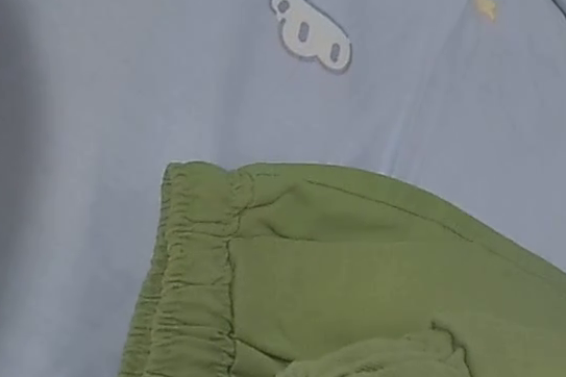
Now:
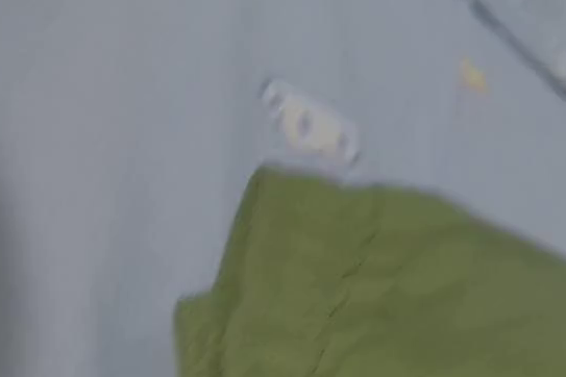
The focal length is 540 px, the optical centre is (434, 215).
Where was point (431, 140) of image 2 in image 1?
[425, 60]
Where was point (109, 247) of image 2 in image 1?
[118, 118]
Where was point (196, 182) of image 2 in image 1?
[198, 72]
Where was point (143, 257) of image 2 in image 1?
[143, 129]
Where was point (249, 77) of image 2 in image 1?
out of view
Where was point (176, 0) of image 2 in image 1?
out of view
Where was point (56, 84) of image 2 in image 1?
out of view
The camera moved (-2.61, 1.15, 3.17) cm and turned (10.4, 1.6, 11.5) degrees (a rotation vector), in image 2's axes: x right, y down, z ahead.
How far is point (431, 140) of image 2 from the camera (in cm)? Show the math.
Same point in image 1: (425, 60)
Lens distortion: small
With the camera's turn undone = (425, 60) rotated by (-10.4, -1.6, -11.5) degrees = (390, 167)
Shift in x = 390 − 431 = -41 px
Pixels from centre = 390 − 434 = -44 px
Depth = (focal length × move right − pixels from centre × move ahead) ÷ shift = (540 × (-2.61) − (-44) × 3.17) ÷ (-41) = (-1409.4 − (-139.48)) ÷ (-41) = -1269.92 ÷ (-41) = 31.0 cm
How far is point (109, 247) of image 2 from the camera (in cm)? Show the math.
Same point in image 1: (118, 118)
Lens distortion: too large to triangulate
Estimated depth ≈ 14.5 cm
